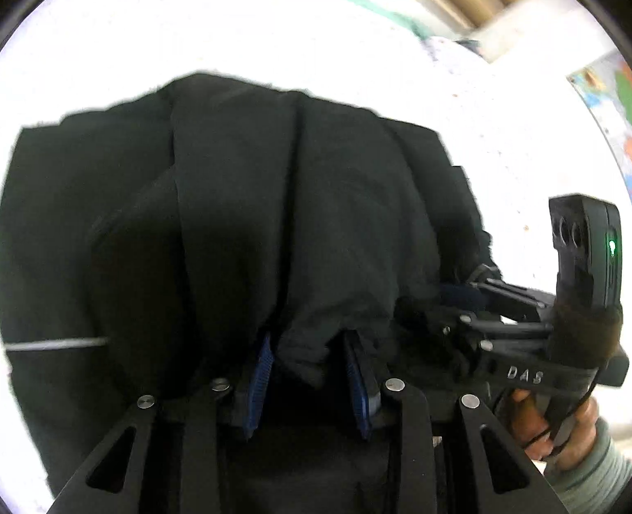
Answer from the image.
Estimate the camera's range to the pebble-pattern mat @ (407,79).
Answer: Can't see any pebble-pattern mat.
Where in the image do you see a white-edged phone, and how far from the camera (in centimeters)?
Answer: Not found.
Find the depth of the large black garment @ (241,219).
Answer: About 11.4 cm.
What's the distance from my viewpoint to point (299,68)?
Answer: About 26.9 cm.
